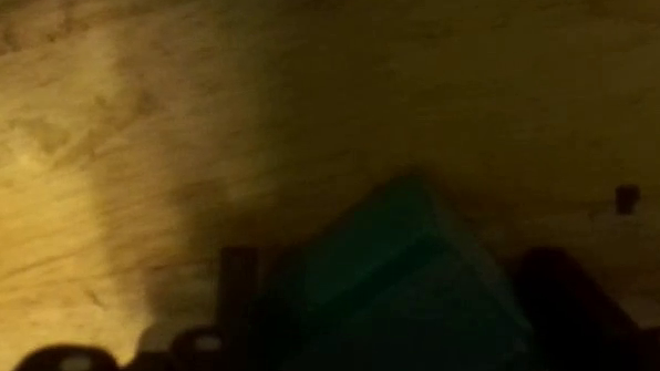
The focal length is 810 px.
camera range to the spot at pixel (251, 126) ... 6in
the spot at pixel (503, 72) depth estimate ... 6in
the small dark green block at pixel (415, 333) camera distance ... 6in
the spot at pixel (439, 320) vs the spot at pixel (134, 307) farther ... the spot at pixel (134, 307)
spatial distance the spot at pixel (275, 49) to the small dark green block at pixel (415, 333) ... 2in
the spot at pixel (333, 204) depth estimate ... 6in
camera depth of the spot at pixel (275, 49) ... 6in
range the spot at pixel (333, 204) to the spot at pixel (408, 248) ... 1in
